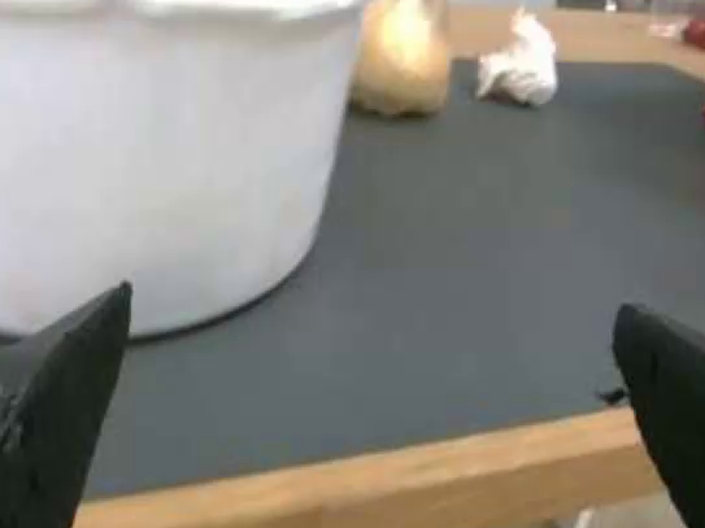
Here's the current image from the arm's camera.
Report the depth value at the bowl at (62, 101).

about 164 millimetres

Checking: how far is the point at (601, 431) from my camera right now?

about 214 millimetres

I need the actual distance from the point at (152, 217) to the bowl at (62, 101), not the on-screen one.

about 36 millimetres

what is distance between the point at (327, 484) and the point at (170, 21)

about 102 millimetres

